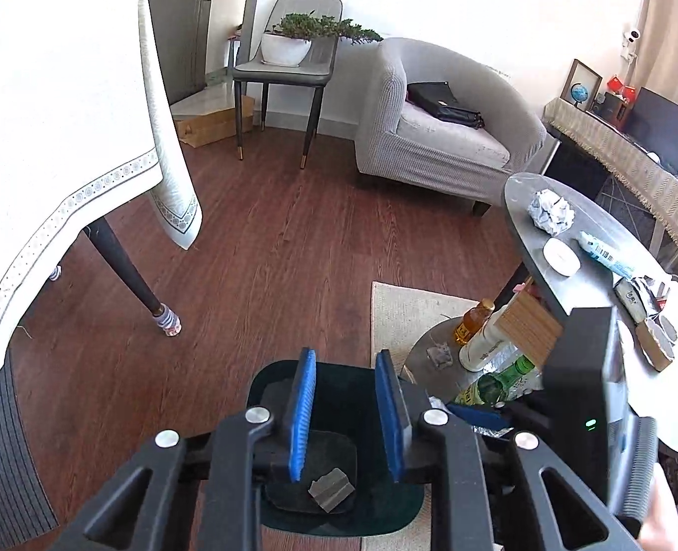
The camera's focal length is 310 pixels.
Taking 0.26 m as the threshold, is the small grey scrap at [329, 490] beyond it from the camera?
yes

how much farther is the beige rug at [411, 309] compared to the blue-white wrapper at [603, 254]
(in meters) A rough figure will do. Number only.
0.62

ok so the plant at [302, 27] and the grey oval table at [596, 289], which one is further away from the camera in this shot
plant

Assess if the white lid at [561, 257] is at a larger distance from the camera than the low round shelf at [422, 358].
no

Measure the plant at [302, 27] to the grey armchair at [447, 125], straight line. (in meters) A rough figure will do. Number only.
0.69

